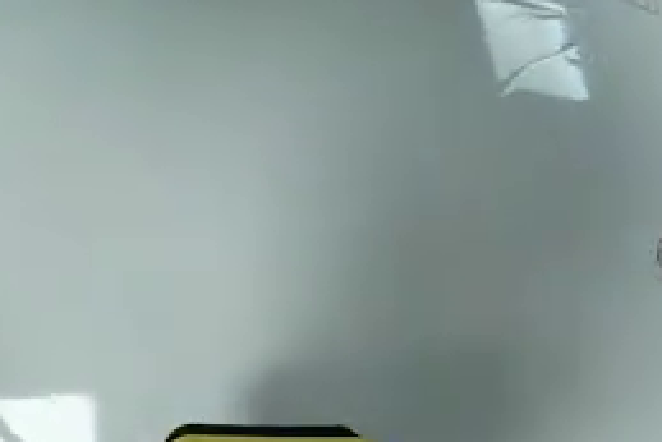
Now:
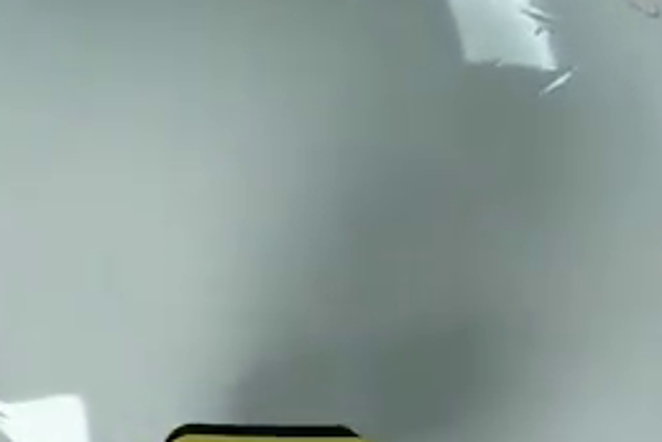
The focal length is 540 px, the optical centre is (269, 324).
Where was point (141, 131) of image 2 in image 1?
[131, 124]
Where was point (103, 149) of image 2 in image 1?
[91, 140]
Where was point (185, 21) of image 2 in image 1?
[186, 16]
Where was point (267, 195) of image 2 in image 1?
[255, 196]
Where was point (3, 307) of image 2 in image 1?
out of view
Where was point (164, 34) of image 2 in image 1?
[164, 28]
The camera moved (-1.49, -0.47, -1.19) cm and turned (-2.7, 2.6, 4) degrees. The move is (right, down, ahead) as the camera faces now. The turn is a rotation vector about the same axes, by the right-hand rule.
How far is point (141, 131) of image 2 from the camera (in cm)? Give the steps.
Same point in image 1: (131, 124)
Lens distortion: too large to triangulate
Depth ≈ 17.7 cm
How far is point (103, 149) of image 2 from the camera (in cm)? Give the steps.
Same point in image 1: (91, 140)
Lens distortion: too large to triangulate
Depth ≈ 17.5 cm
